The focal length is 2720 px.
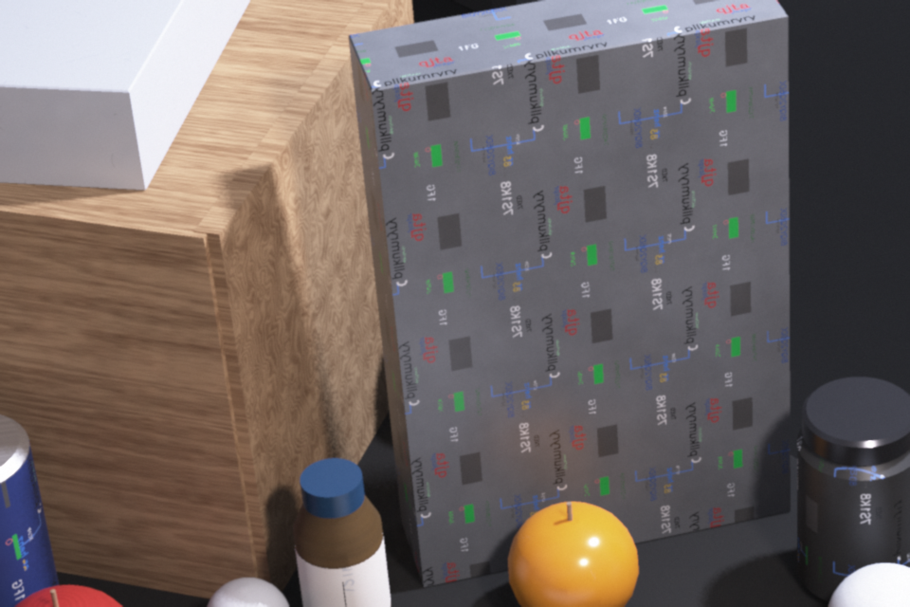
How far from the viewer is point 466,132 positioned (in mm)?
1235

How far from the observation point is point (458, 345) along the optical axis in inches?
51.15

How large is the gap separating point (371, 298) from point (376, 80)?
9.96 inches

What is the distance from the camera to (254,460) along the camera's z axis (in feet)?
4.345

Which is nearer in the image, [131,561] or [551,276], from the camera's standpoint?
[551,276]

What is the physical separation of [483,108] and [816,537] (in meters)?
0.275

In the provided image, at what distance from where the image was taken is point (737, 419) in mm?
1363

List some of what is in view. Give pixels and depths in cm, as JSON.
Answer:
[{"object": "bottle", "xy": [339, 540], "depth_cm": 130.0}, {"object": "box", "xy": [580, 266], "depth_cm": 129.0}]

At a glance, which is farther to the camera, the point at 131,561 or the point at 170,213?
the point at 131,561

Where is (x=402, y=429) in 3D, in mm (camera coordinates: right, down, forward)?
(-26, 62, 1339)

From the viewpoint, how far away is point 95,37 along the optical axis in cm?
129.7

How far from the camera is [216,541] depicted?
1.358 meters

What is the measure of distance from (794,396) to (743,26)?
5.001 ft

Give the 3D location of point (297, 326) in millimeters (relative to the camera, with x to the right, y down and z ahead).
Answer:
(-79, 12, 1355)

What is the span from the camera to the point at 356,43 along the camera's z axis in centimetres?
124.7

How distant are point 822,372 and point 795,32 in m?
0.701

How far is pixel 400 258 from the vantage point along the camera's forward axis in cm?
126.4
